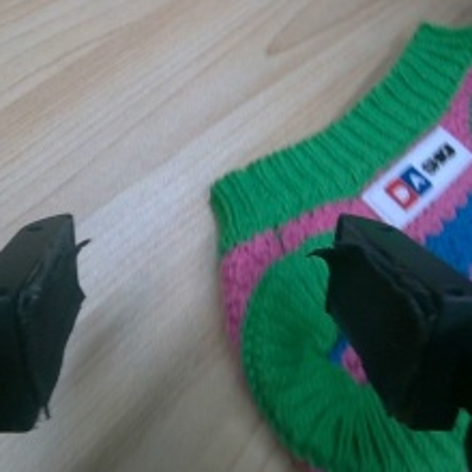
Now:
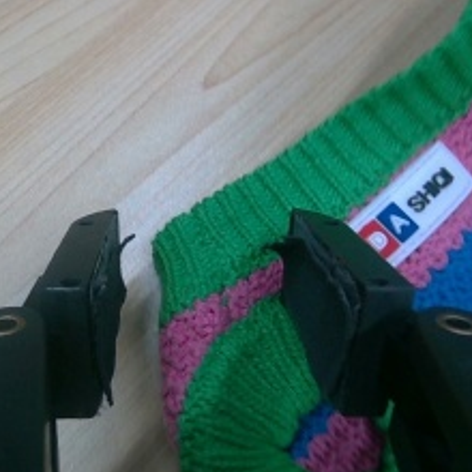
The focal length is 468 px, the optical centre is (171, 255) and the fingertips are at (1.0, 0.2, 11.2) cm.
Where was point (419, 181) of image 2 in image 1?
[429, 151]
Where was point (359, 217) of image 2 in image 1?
[385, 177]
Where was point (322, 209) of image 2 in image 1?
[355, 173]
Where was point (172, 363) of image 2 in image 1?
[235, 280]
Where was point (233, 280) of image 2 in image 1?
[284, 220]
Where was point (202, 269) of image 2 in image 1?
[259, 212]
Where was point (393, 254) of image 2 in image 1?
[413, 206]
